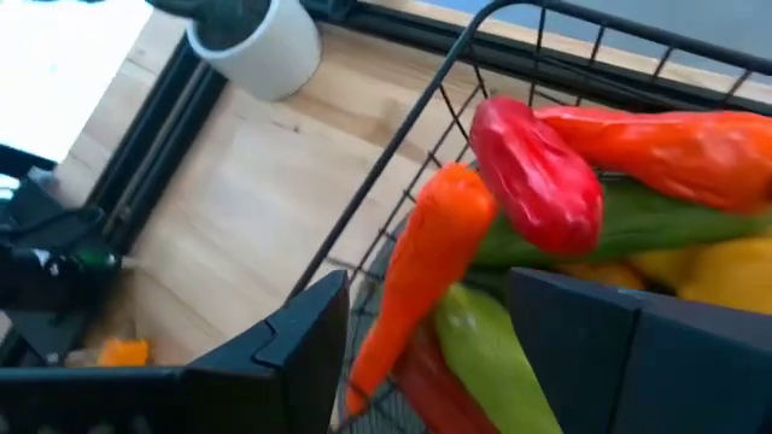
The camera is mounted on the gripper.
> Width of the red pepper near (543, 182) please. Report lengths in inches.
1.5 inches
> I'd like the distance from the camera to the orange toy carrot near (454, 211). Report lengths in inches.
5.7 inches
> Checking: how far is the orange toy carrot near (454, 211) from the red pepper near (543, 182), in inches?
1.7 inches
